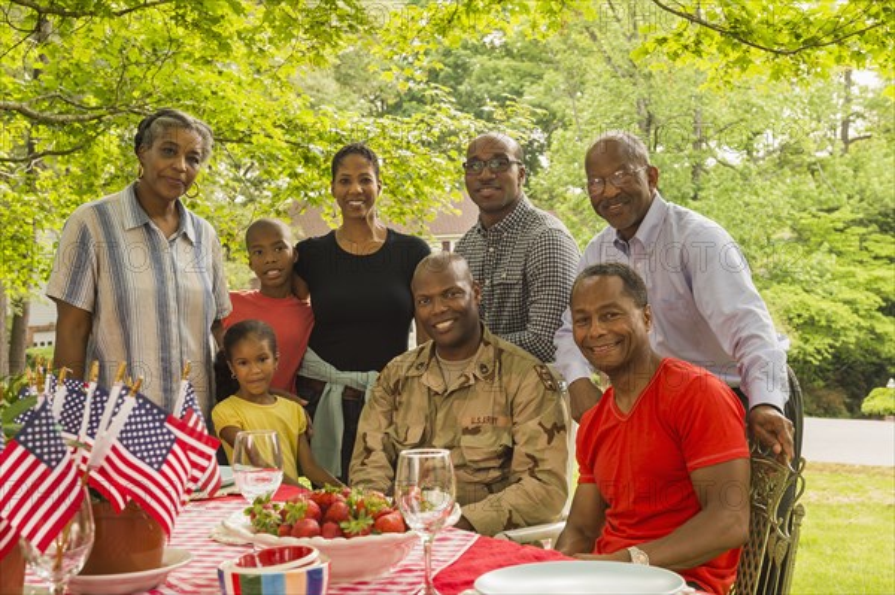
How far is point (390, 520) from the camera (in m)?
2.024
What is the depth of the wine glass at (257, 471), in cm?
235.5
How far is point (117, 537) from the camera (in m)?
1.921
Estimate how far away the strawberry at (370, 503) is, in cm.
207.0
